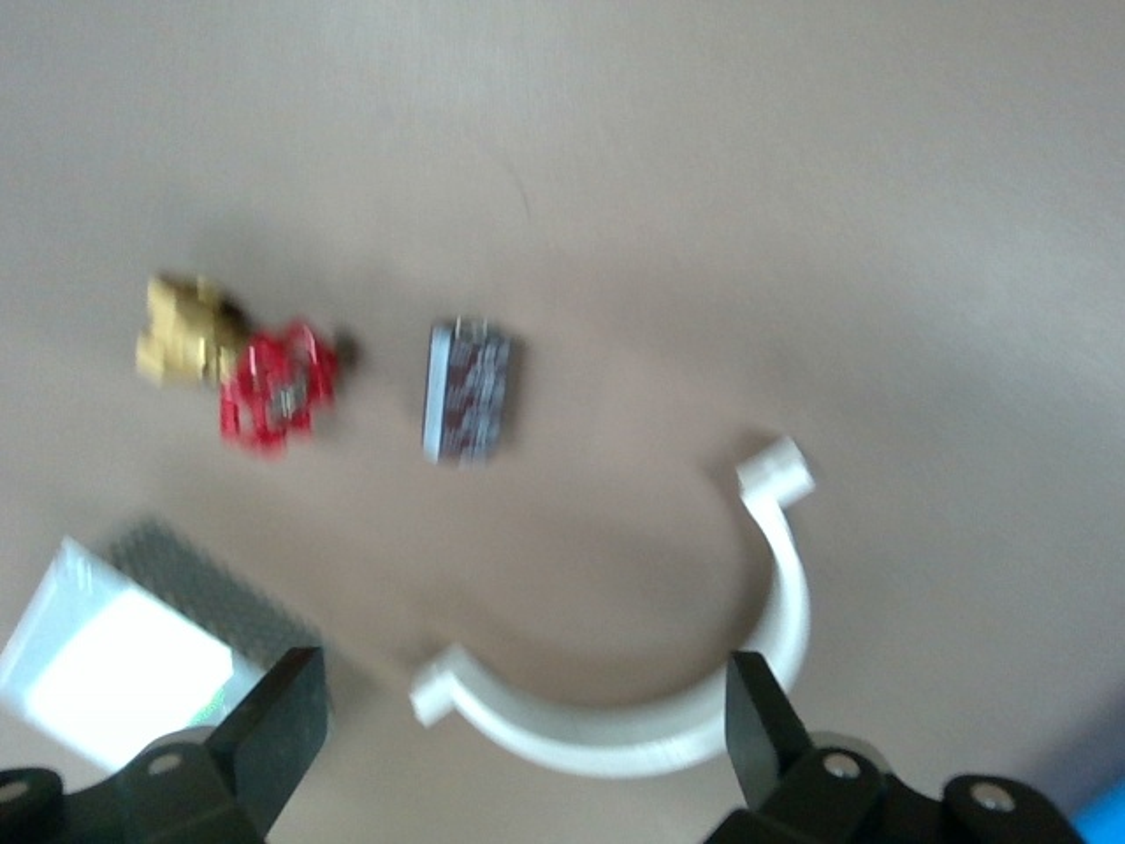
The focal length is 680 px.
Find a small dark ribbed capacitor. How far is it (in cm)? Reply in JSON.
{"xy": [471, 389], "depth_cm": 25.9}
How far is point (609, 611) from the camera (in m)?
0.302
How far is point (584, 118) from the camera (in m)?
0.235
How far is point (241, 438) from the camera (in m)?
0.243
